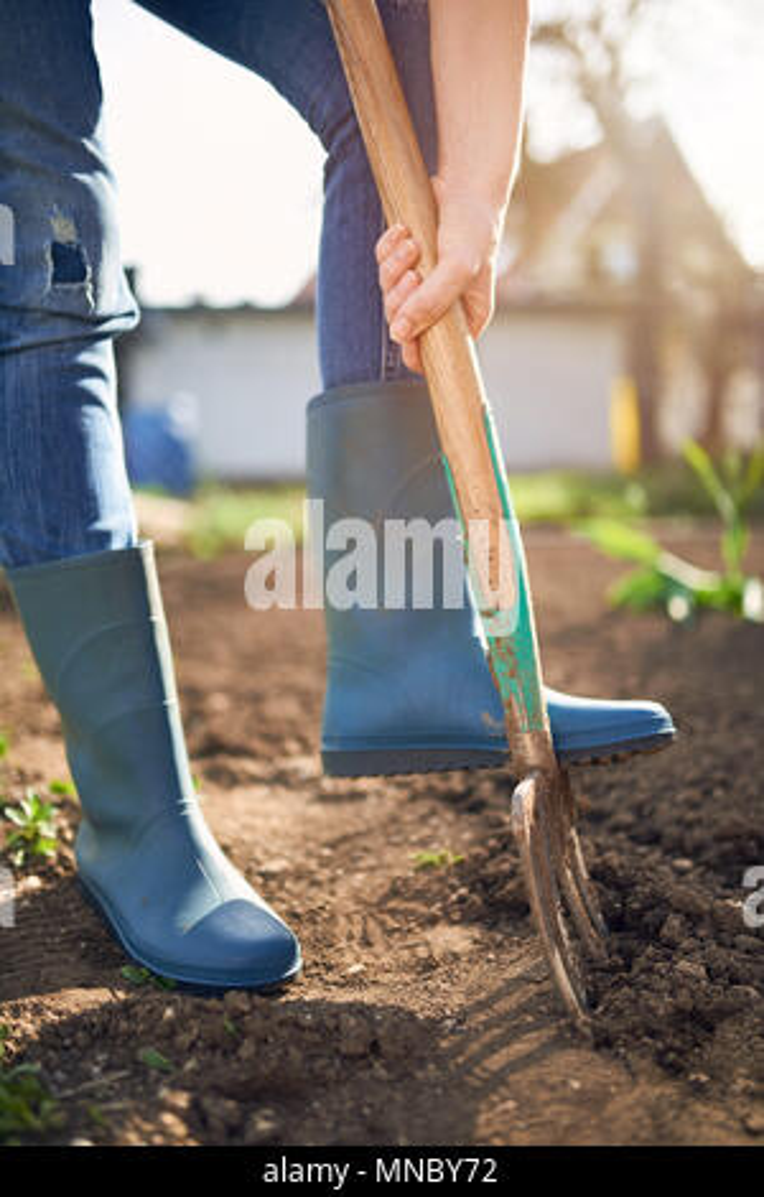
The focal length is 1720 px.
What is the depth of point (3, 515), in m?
1.323
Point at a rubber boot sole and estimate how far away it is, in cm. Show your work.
Position in the image: (174, 974)
Opposite edges: (80, 890), (278, 991)
Apparent span = sqrt((278 - 80)^2 + (991 - 890)^2) = 222 px
True span ≈ 16.4 cm
Depth = focal length * true span / apparent span = 1720 * 16.4 / 222 = 127.1 cm
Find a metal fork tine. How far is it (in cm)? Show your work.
Position in the image: (546, 892)
Opposite edges: (520, 783), (579, 1025)
Apparent span = sqrt((579 - 520)^2 + (1025 - 783)^2) = 249 px
True span ≈ 18.0 cm
Depth = focal length * true span / apparent span = 1720 * 18.0 / 249 = 124.3 cm
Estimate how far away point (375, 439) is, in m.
1.363
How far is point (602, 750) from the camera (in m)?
1.322
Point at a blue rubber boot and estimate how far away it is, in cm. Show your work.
Position in the image: (141, 780)
Opposite edges: (64, 561), (217, 989)
Apparent span = sqrt((217 - 64)^2 + (989 - 561)^2) = 455 px
True span ≈ 35.0 cm
Depth = focal length * true span / apparent span = 1720 * 35.0 / 455 = 132.3 cm
